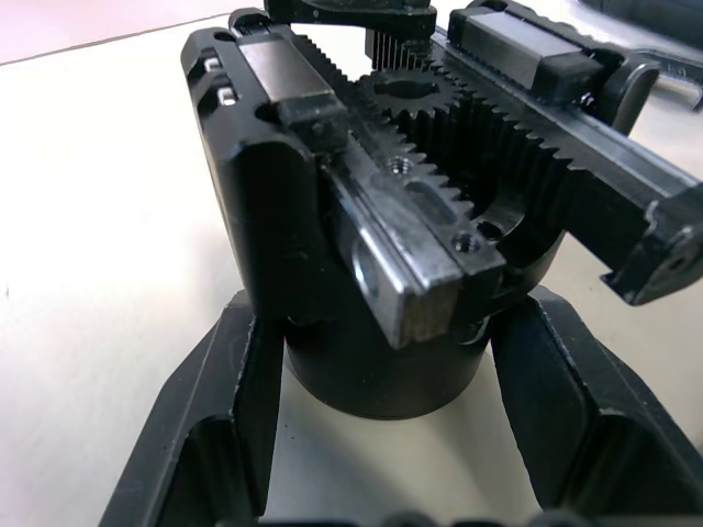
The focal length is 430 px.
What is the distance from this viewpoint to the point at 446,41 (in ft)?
0.251

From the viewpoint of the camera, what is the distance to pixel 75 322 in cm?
10.6

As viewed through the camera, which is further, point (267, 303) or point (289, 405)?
point (289, 405)

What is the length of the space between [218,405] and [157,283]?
0.226 feet

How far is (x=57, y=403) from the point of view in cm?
9.1

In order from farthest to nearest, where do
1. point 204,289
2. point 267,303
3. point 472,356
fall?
point 204,289
point 472,356
point 267,303

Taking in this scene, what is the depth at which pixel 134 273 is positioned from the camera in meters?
0.118

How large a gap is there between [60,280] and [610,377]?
127mm

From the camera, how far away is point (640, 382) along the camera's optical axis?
0.202 feet

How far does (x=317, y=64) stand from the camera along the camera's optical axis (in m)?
0.069

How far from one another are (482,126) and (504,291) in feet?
0.081

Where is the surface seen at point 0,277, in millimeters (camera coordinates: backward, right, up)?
(-114, -94, -4)

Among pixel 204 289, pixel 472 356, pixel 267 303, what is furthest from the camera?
pixel 204 289

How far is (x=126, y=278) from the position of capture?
0.383ft

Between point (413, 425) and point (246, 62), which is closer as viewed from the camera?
point (246, 62)

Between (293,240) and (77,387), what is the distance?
72 mm

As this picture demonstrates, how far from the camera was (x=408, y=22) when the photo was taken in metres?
0.074

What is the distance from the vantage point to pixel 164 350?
10.2 cm

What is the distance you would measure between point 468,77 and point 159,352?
8.8 cm

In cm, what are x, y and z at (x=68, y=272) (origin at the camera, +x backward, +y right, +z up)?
(-11.7, -7.7, -0.3)

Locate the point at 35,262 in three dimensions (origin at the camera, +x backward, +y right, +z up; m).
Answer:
(-0.118, -0.088, 0.000)

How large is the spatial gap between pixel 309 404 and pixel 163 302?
0.048m

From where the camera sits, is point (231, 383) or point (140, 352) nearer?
point (231, 383)
